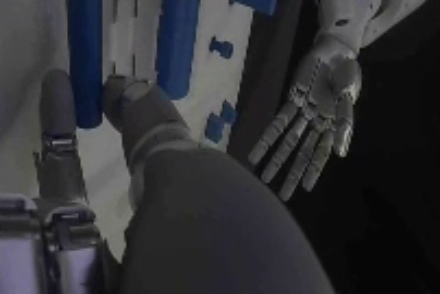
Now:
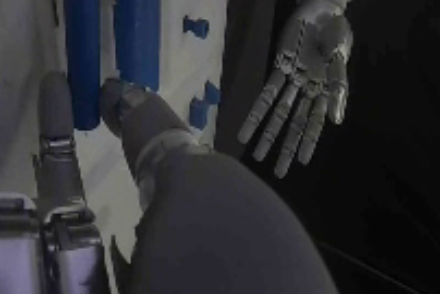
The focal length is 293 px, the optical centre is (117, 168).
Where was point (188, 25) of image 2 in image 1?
[215, 45]
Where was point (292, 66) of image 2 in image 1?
[304, 100]
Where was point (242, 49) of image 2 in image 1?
[259, 77]
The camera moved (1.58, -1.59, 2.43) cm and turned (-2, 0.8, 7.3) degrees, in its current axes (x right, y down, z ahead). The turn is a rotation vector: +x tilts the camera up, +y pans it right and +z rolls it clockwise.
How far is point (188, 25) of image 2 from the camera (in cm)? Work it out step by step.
Same point in image 1: (215, 45)
Lens distortion: too large to triangulate
Depth ≈ 23.2 cm
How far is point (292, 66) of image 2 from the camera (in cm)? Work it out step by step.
Same point in image 1: (304, 100)
Lens distortion: too large to triangulate
Depth ≈ 32.3 cm
